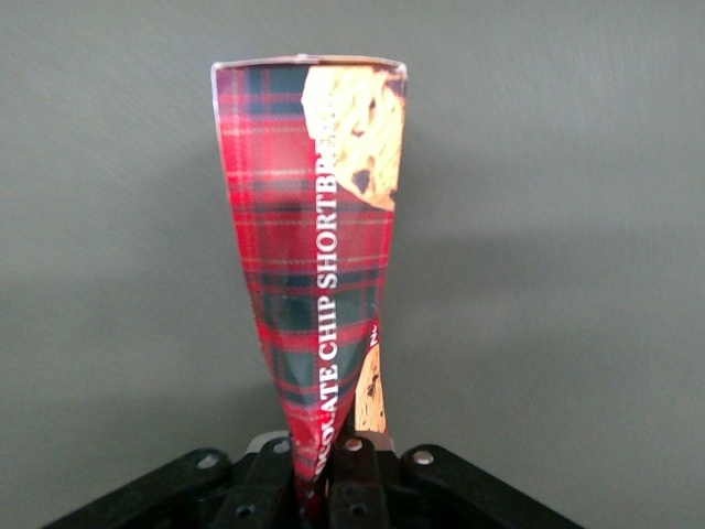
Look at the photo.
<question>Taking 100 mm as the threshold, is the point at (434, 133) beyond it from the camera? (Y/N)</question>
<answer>Y</answer>
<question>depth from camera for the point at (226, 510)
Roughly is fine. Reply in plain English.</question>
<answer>Somewhere near 86 mm.</answer>
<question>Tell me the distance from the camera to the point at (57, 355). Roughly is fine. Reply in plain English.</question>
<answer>Estimated at 188 mm.</answer>
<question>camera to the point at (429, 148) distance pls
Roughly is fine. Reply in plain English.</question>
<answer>186 mm, roughly.</answer>
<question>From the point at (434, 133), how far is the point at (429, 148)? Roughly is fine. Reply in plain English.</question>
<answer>It comes to 6 mm.</answer>
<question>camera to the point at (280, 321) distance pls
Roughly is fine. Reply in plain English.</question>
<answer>Roughly 100 mm from the viewpoint.</answer>
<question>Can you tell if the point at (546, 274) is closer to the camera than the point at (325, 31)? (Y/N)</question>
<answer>N</answer>
